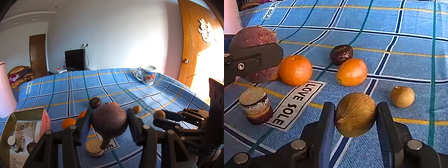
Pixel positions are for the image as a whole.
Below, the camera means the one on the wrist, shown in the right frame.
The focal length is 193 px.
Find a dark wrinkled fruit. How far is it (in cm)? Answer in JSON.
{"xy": [341, 54], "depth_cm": 29.1}
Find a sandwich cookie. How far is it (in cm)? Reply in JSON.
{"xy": [256, 105], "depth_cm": 17.8}
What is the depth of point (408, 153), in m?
0.072
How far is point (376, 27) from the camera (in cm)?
41.4
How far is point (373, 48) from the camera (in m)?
0.345
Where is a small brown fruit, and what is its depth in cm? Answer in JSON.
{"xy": [402, 97], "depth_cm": 19.5}
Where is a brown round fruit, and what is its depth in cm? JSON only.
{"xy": [355, 114], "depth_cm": 10.8}
